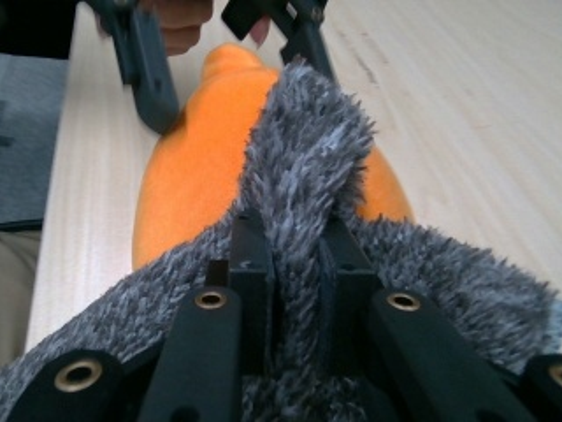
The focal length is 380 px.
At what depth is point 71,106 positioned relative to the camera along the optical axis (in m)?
0.283

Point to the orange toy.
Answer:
(187,180)

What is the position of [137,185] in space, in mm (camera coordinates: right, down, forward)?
(-94, -17, 243)

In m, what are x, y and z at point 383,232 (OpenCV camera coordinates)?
(0.026, 0.006, 0.101)

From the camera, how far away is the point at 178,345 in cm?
5.6

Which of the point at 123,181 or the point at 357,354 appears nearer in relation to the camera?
the point at 357,354

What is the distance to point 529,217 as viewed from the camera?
0.878 ft

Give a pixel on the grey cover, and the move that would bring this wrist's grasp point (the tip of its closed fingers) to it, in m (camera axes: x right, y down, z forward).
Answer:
[308,159], offset (0.008, -0.021, -0.023)

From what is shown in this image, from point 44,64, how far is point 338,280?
68.03 inches

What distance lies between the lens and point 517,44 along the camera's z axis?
1.372ft

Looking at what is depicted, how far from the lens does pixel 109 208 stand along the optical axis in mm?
229

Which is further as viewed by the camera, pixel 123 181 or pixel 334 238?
pixel 123 181

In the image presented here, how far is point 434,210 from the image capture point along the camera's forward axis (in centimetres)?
26.1

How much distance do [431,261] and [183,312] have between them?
6.4cm

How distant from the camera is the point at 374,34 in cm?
40.2

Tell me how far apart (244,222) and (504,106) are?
33.6 centimetres

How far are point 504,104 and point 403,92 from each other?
0.288ft

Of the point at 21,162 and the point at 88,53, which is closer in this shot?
the point at 88,53

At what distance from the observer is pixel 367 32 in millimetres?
402
